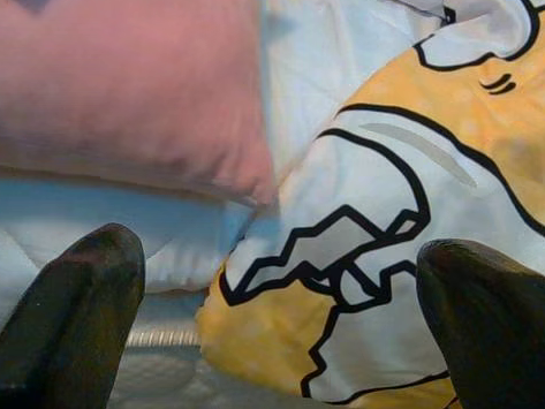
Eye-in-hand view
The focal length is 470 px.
### Please tell me whether the surface at (23, 317) or the surface at (362, 339) is farther from the camera.
The surface at (362, 339)

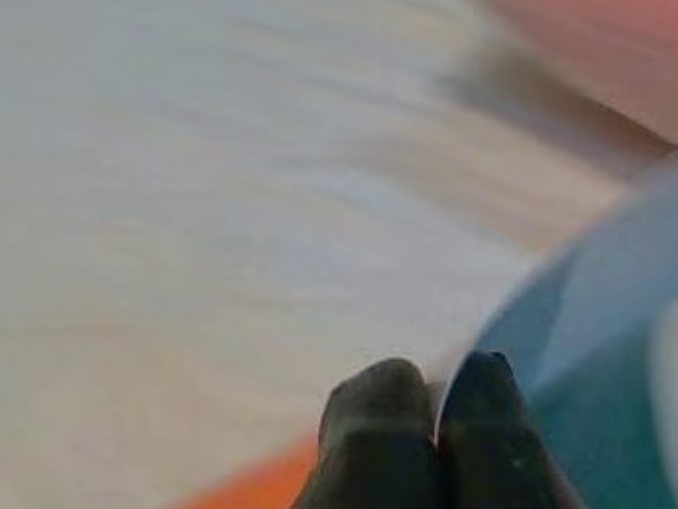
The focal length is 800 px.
### Please tell me whether the surface at (565, 38) or the surface at (252, 144) is farther from the camera.
The surface at (252, 144)

